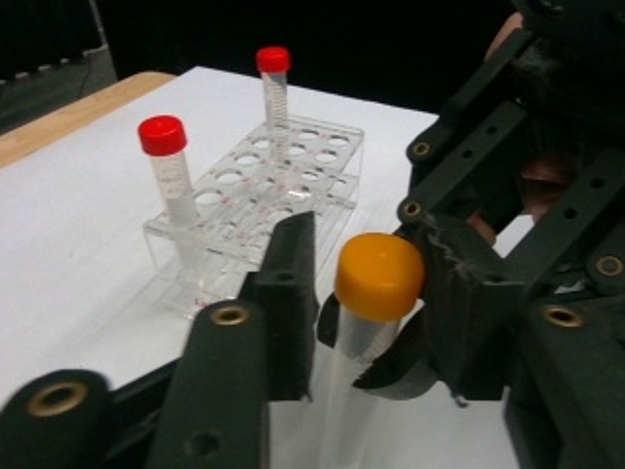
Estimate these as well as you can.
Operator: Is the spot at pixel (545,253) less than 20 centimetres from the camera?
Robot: Yes.
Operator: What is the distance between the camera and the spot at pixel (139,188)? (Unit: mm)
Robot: 384
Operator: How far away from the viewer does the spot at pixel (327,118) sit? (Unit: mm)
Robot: 494
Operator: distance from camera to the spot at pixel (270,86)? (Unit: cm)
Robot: 29.6
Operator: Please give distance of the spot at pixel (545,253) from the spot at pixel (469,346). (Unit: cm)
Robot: 4.4
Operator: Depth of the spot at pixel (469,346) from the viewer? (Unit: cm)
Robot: 7.5
